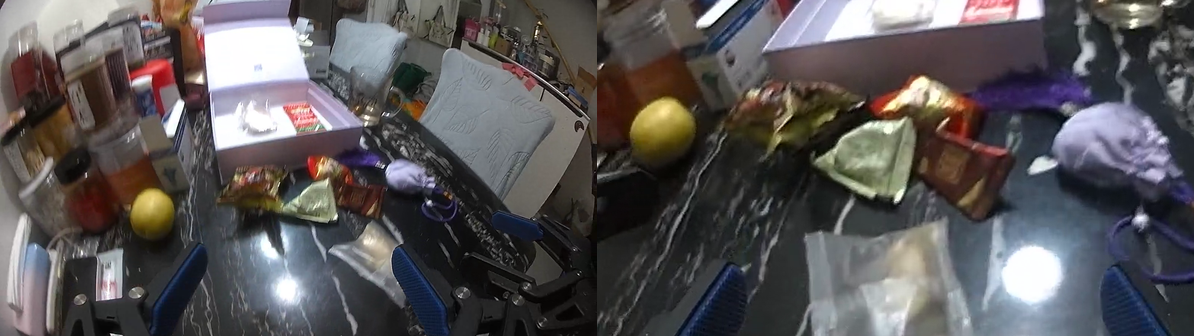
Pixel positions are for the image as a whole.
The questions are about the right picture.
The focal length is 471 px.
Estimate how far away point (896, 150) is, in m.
0.295
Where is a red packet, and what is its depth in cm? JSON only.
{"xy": [993, 1], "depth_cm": 44.7}
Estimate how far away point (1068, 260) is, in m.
0.230
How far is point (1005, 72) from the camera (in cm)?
34.4
